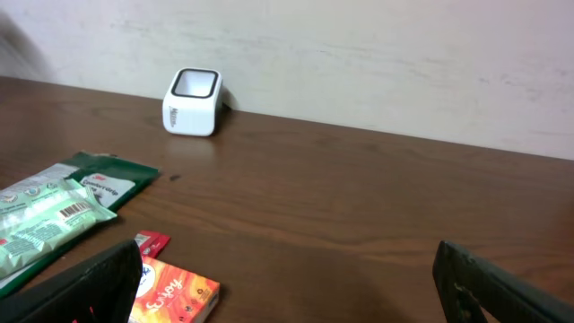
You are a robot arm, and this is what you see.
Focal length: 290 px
Prompt: If a hand at the photo's centre reaches for the barcode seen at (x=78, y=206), does it go right or left? Format: JSON
Response: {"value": "left"}

Prompt: Should an alarm that triggers when the barcode is left of the gripper in the camera view stay silent? Format: JSON
Response: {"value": "no"}

Prompt: To tow the packet seen at (x=50, y=212) toward the nearer side edge of the picture, do you pull it left? Format: JSON
Response: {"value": "yes"}

